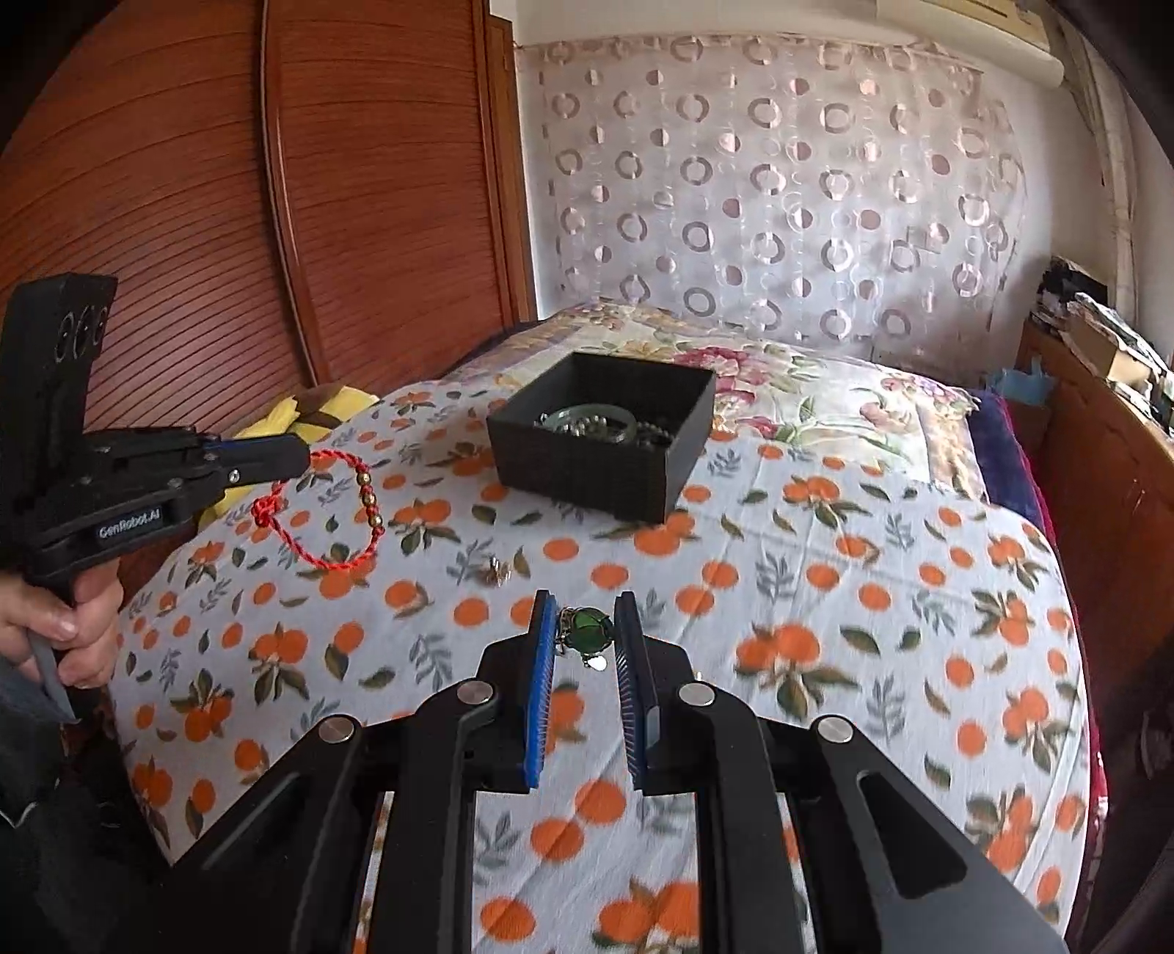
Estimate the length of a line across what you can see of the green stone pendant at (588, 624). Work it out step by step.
Real size ≈ 1.3 cm
Edge pixels: (571, 649), (599, 611)
Size in pixels = √((599 - 571)² + (649 - 611)²) = 47 px
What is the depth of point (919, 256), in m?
1.31
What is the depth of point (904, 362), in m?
1.61
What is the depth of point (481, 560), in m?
0.27
